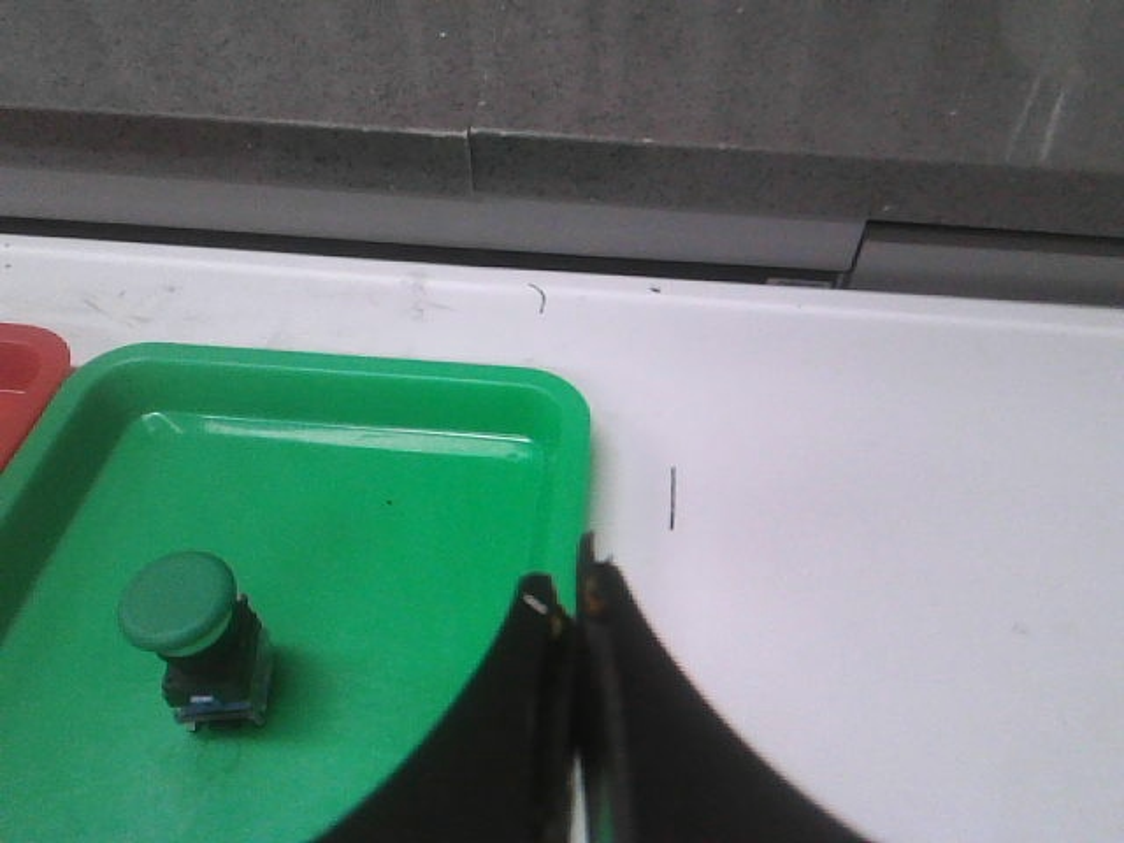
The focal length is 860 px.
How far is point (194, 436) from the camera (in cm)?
44.0
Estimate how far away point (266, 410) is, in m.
0.45
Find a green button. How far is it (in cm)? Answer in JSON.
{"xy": [178, 605], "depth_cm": 28.7}
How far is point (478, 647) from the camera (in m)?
0.36
